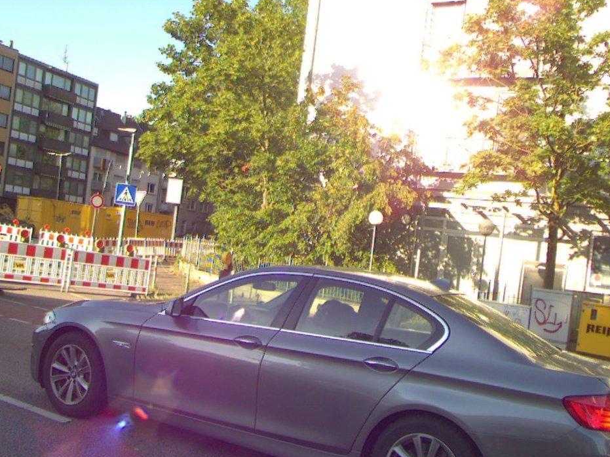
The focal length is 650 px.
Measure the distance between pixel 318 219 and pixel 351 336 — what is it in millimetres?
12928

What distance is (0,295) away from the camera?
13142 mm

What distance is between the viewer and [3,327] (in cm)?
942

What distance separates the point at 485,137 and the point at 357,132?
3.46 metres

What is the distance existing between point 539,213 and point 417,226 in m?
4.39

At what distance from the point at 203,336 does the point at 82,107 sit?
78.0m

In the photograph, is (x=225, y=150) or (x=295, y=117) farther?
(x=225, y=150)

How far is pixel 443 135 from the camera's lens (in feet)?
78.1

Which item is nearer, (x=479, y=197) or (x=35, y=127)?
(x=479, y=197)

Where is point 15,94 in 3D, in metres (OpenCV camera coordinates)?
(-30.86, -13.71, 68.50)

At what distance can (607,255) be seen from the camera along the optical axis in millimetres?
18170

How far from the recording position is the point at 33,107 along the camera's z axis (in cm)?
7047

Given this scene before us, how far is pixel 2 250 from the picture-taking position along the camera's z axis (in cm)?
1460

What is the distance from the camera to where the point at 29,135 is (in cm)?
7035

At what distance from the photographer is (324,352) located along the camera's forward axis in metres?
4.17

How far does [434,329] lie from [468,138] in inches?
507

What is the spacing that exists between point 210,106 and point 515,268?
36.0ft

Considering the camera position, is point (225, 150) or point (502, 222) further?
point (225, 150)

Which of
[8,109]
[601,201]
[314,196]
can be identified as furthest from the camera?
[8,109]

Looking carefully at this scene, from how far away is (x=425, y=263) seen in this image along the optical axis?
20398 millimetres

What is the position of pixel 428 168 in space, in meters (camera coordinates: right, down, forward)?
(3.65, -1.70, 19.42)

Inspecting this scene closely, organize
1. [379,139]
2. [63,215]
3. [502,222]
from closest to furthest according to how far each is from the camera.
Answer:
[502,222] < [379,139] < [63,215]

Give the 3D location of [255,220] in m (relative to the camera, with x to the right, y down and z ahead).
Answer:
(-1.45, -0.19, 18.66)
